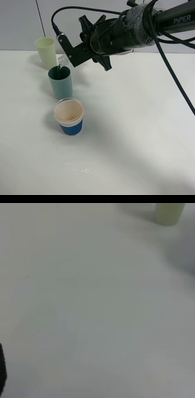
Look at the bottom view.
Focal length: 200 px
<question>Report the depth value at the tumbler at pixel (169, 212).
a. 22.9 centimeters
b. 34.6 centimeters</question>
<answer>b</answer>
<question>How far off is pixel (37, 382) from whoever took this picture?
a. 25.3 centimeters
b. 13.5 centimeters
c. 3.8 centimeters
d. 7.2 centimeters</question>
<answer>a</answer>
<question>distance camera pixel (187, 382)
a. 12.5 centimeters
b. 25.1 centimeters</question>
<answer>b</answer>
